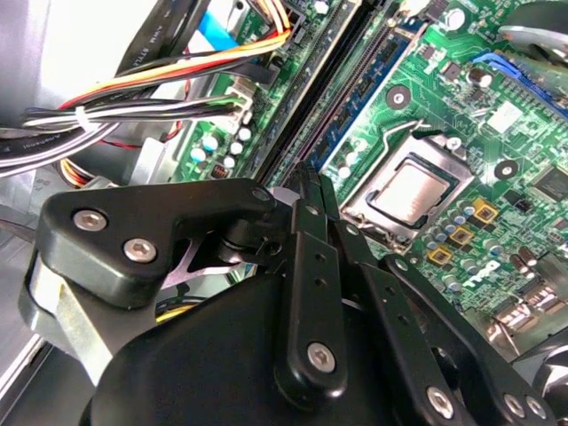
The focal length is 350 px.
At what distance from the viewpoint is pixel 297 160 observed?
18.8 cm

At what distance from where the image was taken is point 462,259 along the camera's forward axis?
8.82 inches

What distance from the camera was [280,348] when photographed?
6.8 cm

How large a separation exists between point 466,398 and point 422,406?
0.034 meters

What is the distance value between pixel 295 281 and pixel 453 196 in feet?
0.477

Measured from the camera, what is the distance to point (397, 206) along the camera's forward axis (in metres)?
0.198

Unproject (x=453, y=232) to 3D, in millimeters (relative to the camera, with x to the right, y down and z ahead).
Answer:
(100, 13, 204)

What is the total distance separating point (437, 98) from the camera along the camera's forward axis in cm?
17.0

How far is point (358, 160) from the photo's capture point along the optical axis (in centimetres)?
18.9

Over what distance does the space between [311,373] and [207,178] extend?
152 millimetres

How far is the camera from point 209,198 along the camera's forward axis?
0.338 ft

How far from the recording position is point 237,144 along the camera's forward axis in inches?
6.91

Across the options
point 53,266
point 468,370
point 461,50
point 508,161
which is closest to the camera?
point 53,266

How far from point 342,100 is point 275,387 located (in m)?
0.140

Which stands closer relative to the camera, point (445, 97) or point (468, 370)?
point (468, 370)

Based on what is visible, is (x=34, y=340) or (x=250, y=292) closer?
(x=250, y=292)

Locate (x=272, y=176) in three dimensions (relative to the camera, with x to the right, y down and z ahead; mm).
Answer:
(-6, -19, 194)

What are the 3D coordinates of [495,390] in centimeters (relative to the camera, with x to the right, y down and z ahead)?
(5.0, 4.3, 8.2)

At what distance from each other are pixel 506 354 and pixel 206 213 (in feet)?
0.761

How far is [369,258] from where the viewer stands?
12.0 centimetres

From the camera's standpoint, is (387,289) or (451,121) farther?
(451,121)

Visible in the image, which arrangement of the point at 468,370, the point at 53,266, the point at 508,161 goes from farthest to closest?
the point at 508,161
the point at 468,370
the point at 53,266

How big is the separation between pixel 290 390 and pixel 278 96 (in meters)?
0.140
